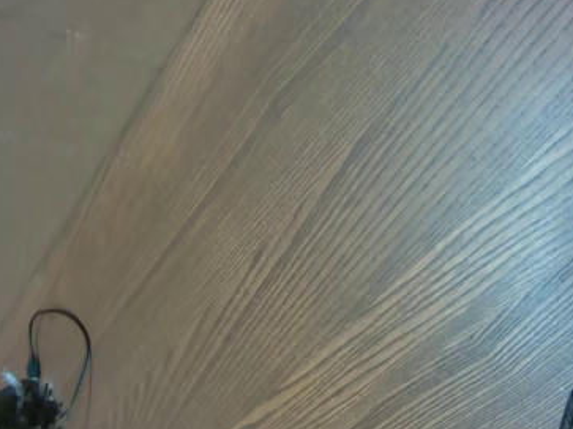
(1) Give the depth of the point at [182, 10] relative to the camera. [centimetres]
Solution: The point at [182, 10] sits about 58.3 cm away.
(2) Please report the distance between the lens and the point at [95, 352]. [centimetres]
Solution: Its depth is about 69.9 cm.
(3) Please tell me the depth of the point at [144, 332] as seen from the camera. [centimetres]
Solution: About 64.2 cm.
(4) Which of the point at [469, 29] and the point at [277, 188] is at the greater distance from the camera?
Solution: The point at [277, 188] is farther.
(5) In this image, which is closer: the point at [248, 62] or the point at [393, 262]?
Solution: That would be the point at [393, 262].
